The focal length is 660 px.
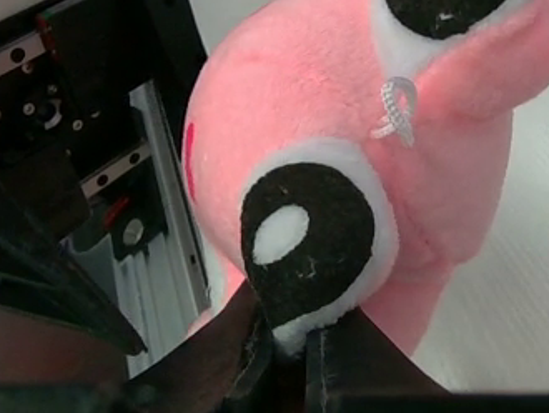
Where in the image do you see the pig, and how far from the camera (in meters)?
(405, 145), 0.126 meters

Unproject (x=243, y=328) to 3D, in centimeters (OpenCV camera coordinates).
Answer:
(-0.4, 1.8, 9.8)

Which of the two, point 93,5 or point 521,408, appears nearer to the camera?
point 521,408

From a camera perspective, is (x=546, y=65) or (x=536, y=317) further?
(x=536, y=317)

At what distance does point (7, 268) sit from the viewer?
0.272 m

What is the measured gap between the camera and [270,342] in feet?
0.315

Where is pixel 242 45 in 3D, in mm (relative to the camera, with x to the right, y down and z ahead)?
(-7, -34, 140)

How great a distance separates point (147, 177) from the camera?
0.713 m

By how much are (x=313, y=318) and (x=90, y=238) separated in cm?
66.7

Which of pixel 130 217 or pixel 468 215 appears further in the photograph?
pixel 130 217

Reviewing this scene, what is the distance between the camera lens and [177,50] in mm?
291

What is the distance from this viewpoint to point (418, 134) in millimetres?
126

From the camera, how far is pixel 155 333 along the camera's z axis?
0.605 m

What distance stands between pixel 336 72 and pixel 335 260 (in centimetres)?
4.2

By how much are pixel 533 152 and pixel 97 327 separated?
29.8cm

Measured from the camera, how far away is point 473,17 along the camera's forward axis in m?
0.120

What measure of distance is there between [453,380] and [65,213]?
0.806ft

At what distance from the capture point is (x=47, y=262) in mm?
253
